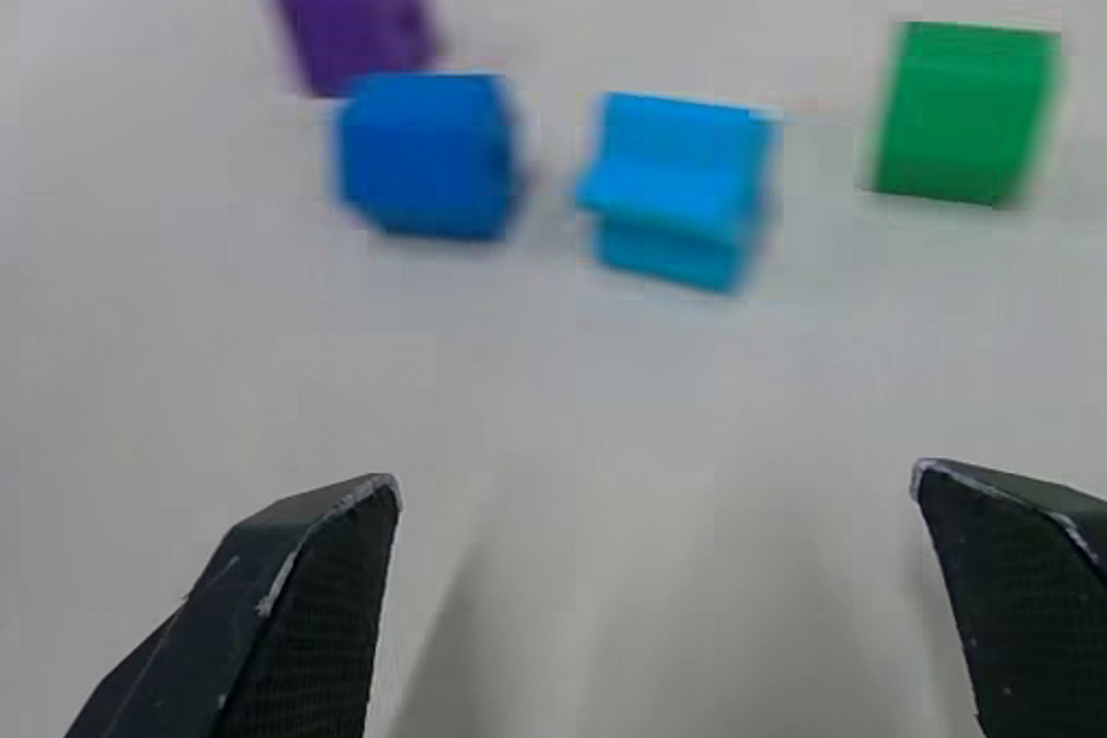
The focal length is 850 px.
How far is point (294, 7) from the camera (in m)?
0.206
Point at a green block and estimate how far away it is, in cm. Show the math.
Location: (973, 85)
Endpoints: (955, 198), (980, 26)
Apparent size = sqrt((980 - 955)^2 + (198 - 26)^2) = 174 px
Actual size ≈ 3.2 cm
Distance from the camera = focal length * actual size / apparent size = 850 * 3.2 / 174 = 15.6 cm
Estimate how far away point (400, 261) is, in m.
0.182
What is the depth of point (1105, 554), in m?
0.069
